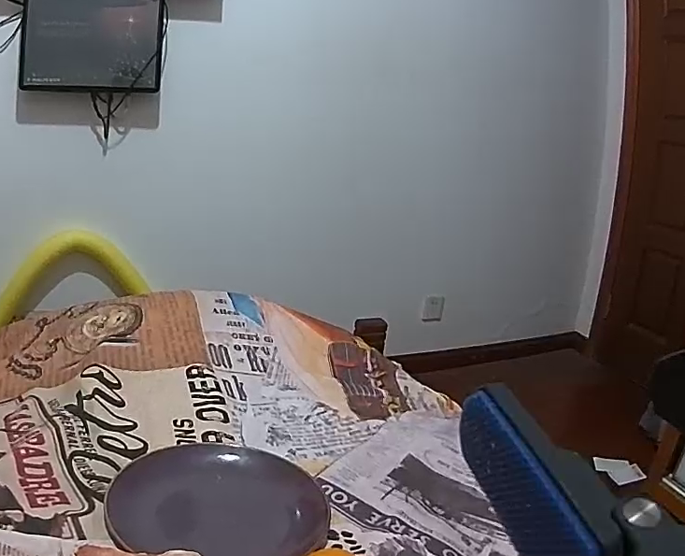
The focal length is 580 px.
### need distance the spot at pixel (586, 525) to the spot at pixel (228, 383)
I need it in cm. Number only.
69.9

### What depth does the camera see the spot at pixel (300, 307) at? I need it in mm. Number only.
1919

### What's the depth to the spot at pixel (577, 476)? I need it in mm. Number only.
92

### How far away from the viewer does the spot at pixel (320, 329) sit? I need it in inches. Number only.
37.5

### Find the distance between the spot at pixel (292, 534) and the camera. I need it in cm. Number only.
45.7

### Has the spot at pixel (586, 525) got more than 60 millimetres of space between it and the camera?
yes

